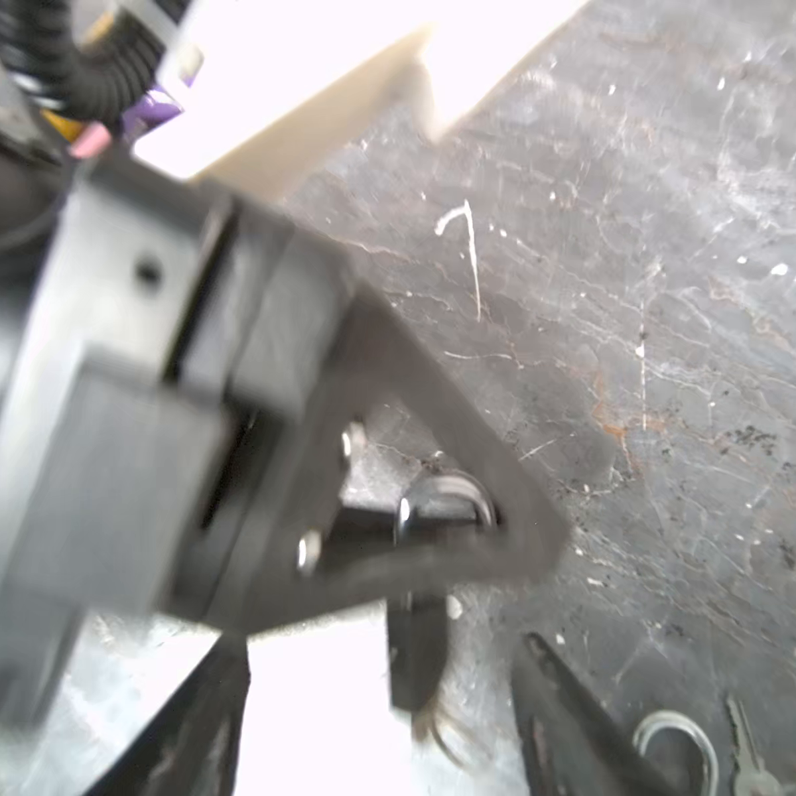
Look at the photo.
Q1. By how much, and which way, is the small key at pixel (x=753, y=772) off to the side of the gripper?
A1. For the small key at pixel (x=753, y=772): 5.2 inches right.

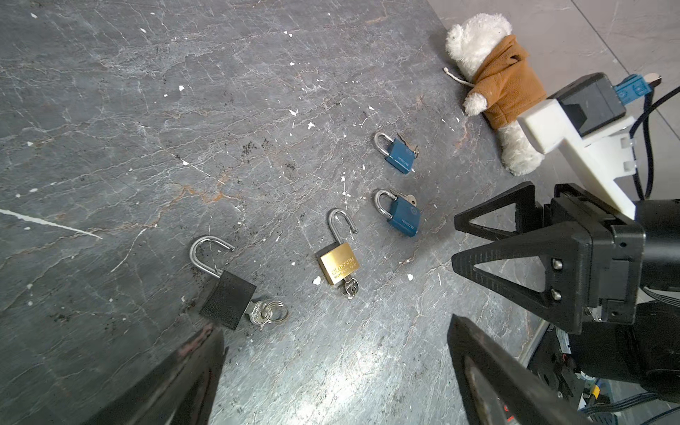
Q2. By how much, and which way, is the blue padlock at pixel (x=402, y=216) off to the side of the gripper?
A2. For the blue padlock at pixel (x=402, y=216): 3.0 inches right.

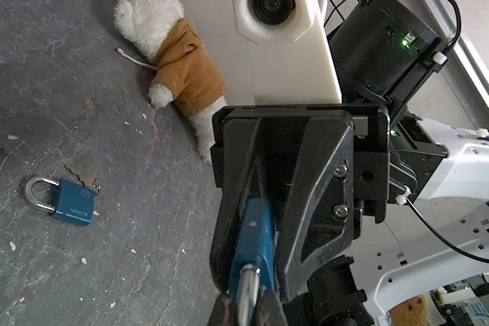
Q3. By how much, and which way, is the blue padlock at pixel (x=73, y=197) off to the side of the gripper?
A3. For the blue padlock at pixel (x=73, y=197): 6.6 inches left.

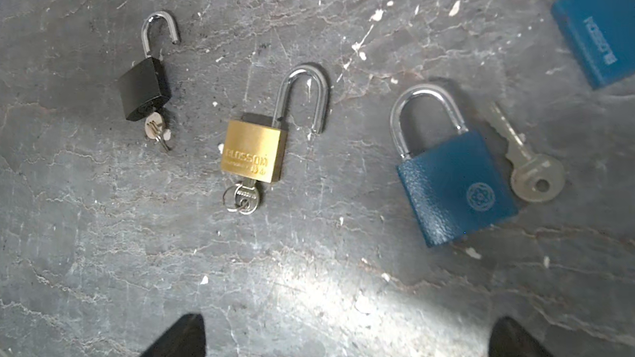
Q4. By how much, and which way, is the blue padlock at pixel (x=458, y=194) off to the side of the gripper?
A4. For the blue padlock at pixel (x=458, y=194): 1.8 inches right.

